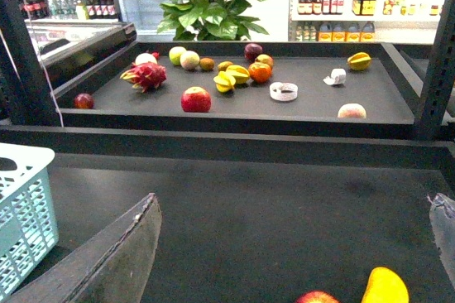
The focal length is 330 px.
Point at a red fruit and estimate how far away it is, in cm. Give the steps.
Position in the image: (147, 75)
Endpoints: (130, 82), (165, 71)
Span in pixels = √((165 - 130)² + (82 - 71)²) = 37 px
Real span ≈ 14.0 cm
Depth = focal length · real span / span in pixels = 330 · 14.0 / 37 = 124.9 cm
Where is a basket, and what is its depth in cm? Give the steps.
Position in the image: (26, 223)
Endpoints: (26, 146), (26, 276)
Span in pixels = 276 - 146 = 130 px
Real span ≈ 21.9 cm
Depth = focal length · real span / span in pixels = 330 · 21.9 / 130 = 55.6 cm
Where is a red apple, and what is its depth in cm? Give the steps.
Position in the image: (195, 98)
Endpoints: (181, 99), (210, 99)
Span in pixels = 210 - 181 = 29 px
Real span ≈ 9.1 cm
Depth = focal length · real span / span in pixels = 330 · 9.1 / 29 = 103.6 cm
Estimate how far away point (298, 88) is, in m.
1.223
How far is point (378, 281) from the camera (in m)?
0.497
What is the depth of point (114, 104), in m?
1.130
